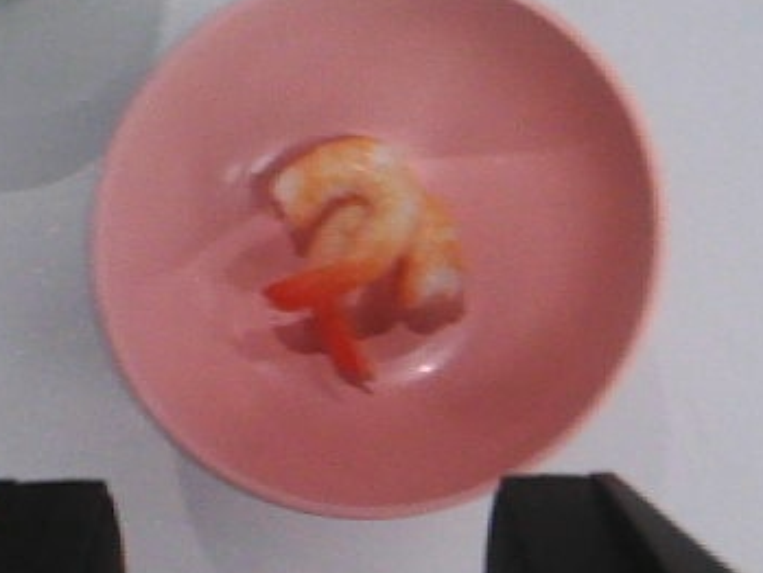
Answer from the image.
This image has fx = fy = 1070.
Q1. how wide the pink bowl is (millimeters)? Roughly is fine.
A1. 136 millimetres.

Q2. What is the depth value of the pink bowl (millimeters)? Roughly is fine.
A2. 287 millimetres.

